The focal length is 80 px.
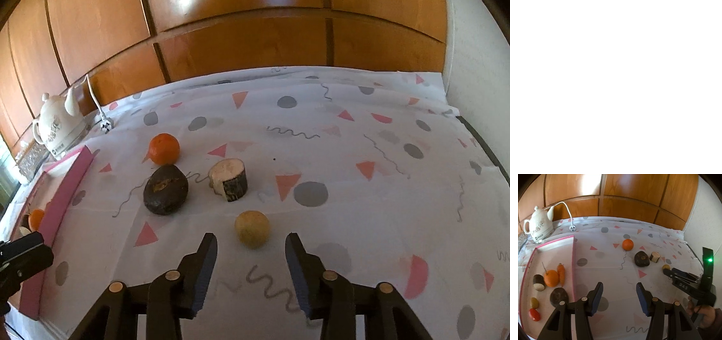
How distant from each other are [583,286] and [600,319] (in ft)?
0.256

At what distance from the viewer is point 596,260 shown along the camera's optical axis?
207mm

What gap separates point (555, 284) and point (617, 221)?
0.431m

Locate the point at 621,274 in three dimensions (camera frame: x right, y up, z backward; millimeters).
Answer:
(6, -27, -193)

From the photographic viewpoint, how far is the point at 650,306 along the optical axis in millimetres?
66

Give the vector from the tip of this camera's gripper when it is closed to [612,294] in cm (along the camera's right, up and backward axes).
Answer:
(-1.4, -3.0, -2.3)

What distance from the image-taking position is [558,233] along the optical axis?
11.02 inches

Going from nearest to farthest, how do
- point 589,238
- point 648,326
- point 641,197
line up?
point 648,326
point 589,238
point 641,197

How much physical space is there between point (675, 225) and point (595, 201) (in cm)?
65.1

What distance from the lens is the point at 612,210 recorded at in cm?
38.4

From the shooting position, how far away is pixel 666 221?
0.467 m

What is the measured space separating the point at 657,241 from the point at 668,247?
0.070 m

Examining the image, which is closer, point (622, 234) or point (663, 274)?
point (663, 274)

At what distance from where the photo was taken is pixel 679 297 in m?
0.164

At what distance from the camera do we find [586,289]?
14.9 centimetres

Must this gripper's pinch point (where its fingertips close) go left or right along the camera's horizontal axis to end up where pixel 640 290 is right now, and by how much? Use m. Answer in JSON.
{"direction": "right", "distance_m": 0.028}

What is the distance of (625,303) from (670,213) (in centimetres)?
65.0

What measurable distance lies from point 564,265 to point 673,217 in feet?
2.408

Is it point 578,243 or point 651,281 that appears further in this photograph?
point 578,243

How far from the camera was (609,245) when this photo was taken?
0.264 metres

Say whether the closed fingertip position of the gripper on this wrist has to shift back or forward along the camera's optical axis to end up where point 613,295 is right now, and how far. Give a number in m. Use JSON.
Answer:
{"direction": "forward", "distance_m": 0.022}

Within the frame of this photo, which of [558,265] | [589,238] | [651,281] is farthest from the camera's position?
[589,238]

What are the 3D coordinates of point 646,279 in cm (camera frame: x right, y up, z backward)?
(7.1, -4.4, -19.4)

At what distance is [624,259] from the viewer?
0.749 feet

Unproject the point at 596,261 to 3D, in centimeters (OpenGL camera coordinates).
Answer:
(-6.1, 0.4, -20.6)

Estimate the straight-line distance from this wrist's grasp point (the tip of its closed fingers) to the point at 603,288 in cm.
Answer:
4.8
